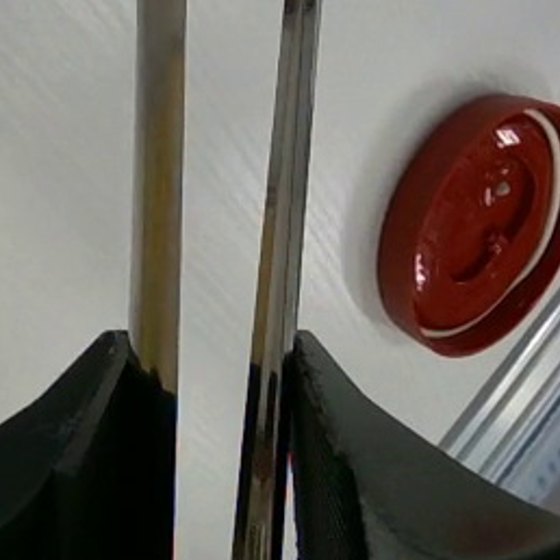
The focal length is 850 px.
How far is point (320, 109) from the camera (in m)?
0.299
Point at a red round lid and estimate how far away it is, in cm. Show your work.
Position in the image: (485, 209)
Endpoints: (421, 341), (540, 102)
Apparent size = √((540 - 421)² + (341 - 102)²) = 267 px
Real size ≈ 11.5 cm
Depth = focal length × real size / apparent size = 850 × 11.5 / 267 = 36.6 cm
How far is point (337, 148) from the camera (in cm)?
31.1
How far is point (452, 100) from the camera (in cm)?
34.2
